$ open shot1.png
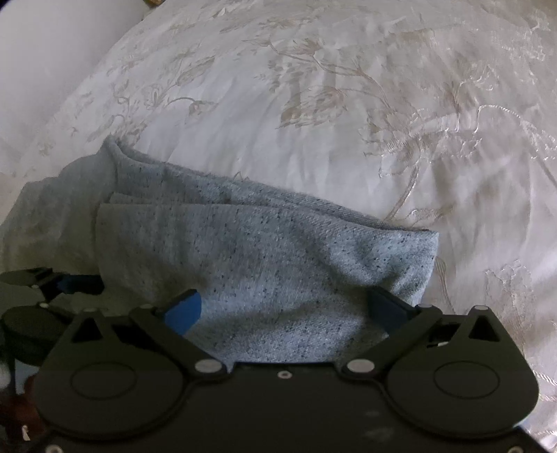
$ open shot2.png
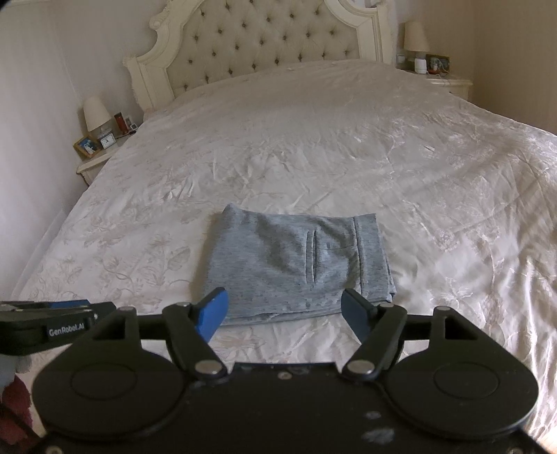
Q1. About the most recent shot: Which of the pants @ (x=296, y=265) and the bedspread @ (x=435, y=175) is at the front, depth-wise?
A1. The pants.

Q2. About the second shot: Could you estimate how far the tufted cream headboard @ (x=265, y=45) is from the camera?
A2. Approximately 137.8 centimetres.

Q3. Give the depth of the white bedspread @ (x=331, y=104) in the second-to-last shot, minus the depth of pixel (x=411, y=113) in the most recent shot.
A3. -65.5 centimetres.

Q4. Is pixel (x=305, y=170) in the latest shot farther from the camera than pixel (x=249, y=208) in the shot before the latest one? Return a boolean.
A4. True

